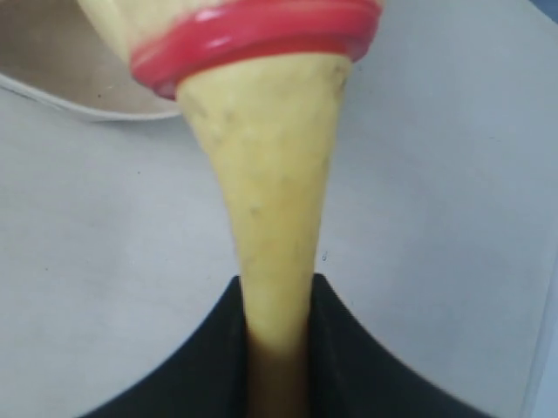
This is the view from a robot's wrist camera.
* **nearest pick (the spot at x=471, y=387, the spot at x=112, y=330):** The spot at x=112, y=330
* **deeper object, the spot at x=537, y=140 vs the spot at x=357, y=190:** The spot at x=537, y=140
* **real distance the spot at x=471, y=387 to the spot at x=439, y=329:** 8cm
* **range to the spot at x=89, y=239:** 27cm
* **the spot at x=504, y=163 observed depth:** 45cm
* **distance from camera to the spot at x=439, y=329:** 42cm
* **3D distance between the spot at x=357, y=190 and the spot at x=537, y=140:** 25cm
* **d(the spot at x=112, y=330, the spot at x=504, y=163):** 40cm
